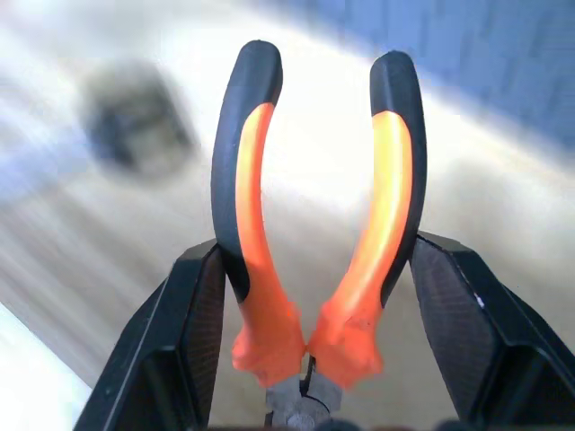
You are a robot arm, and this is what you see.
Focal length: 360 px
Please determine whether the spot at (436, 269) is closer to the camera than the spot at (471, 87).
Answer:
yes
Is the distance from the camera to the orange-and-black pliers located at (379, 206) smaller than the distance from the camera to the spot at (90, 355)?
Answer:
yes
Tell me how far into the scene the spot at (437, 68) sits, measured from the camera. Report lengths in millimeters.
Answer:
approx. 210 mm
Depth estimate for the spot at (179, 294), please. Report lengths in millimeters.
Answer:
approx. 70 mm
